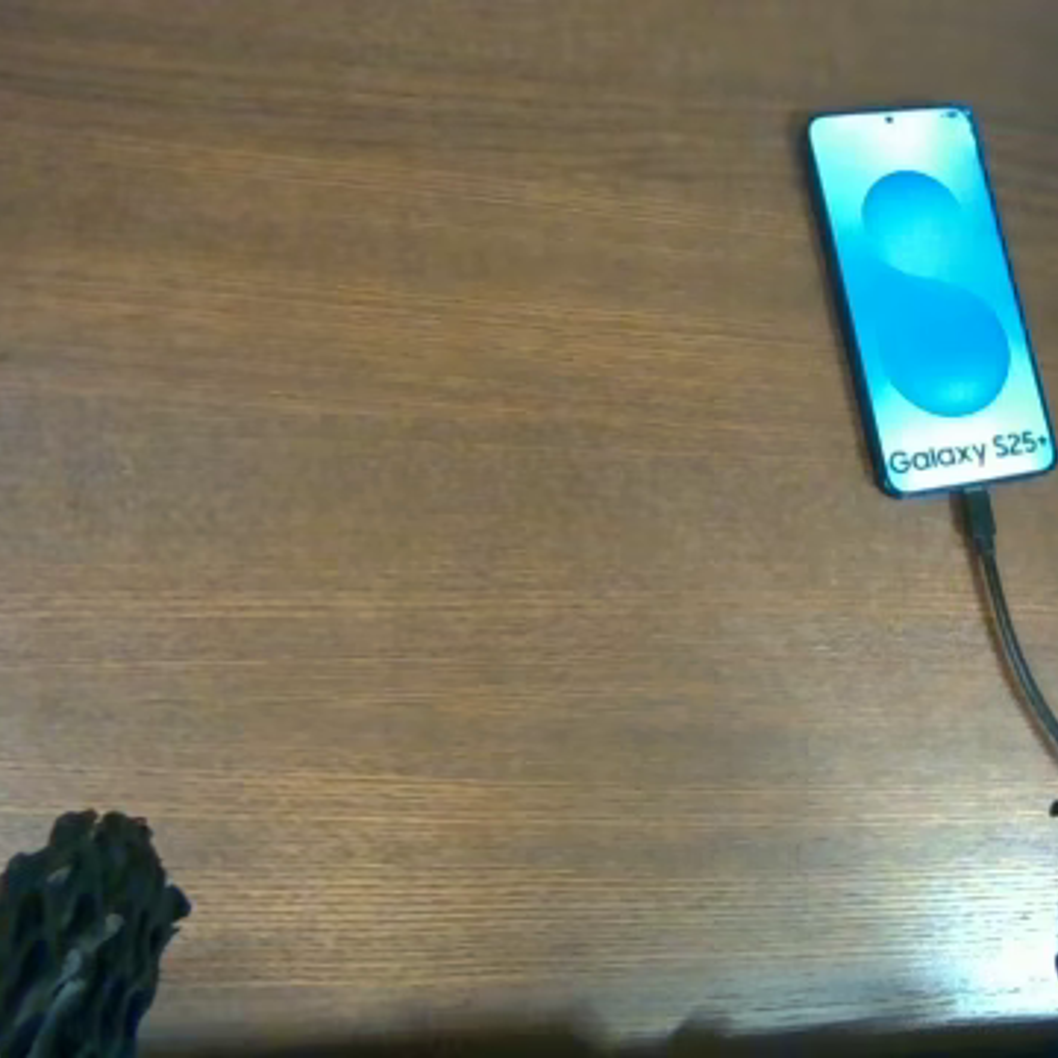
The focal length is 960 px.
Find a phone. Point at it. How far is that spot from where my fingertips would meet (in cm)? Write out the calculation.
Where the fingertips would meet: at (612, 869), depth ≈ 9.5 cm
Phone: at (950, 386), depth ≈ 37.0 cm
Ahead = object depth − fingertip depth = 37.0 − 9.5 = 27.5 cm
Right of the fingertips ≈ 12.9 cm
Down from the fingertips ≈ -9.0 cm
Distance = √(ahead² + right² + down²) = √(27.5² + 12.9² + (-9.0)²) = 31.7 cm
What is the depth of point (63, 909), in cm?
7.8
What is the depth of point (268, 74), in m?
0.346
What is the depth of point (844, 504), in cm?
36.1
